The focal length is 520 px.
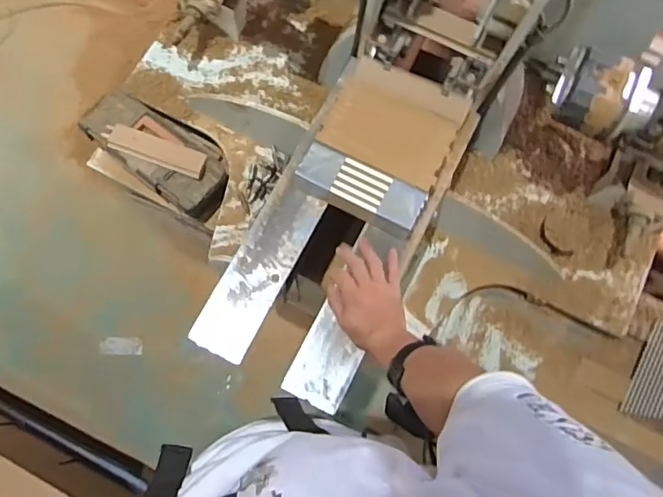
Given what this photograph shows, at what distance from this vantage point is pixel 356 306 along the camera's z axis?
2.203 feet

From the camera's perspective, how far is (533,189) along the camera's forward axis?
0.951 meters

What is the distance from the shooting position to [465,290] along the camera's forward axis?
898mm

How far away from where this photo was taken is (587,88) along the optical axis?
72.1 cm

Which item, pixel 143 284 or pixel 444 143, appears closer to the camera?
pixel 444 143

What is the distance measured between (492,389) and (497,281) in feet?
1.756

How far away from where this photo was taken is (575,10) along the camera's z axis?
870mm

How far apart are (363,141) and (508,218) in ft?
1.137

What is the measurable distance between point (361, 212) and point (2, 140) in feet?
4.252

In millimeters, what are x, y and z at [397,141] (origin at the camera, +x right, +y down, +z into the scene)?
(91, -149, 733)

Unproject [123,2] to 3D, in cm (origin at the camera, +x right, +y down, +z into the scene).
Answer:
(-66.1, -78.4, 162.1)

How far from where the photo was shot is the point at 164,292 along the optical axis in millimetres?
1395

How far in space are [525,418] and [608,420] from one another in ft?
2.258

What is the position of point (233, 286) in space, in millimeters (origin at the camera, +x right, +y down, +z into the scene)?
(-134, 52, 704)

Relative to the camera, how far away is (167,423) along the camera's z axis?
134.1 cm

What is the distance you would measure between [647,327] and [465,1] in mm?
774

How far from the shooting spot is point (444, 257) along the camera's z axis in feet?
3.002

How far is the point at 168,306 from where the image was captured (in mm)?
1394

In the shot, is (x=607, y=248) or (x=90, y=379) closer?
(x=607, y=248)

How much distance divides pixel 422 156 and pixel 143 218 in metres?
0.930

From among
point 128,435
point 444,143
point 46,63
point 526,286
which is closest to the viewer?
point 444,143

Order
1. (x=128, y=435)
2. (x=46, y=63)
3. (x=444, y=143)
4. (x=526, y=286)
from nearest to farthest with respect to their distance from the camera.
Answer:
(x=444, y=143) < (x=526, y=286) < (x=128, y=435) < (x=46, y=63)
